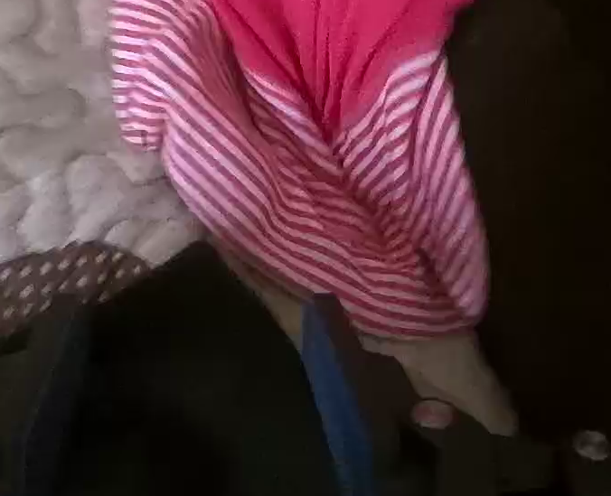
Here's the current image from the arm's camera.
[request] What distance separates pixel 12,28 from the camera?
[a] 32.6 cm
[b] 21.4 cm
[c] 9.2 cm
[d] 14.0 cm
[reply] [d]
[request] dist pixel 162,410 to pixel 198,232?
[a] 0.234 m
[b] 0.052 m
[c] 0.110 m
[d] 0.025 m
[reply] [b]
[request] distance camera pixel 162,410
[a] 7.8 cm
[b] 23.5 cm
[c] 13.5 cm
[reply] [c]
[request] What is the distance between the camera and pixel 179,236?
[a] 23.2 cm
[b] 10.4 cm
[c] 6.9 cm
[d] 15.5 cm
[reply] [d]
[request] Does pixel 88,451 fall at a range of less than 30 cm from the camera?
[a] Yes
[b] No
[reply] [a]
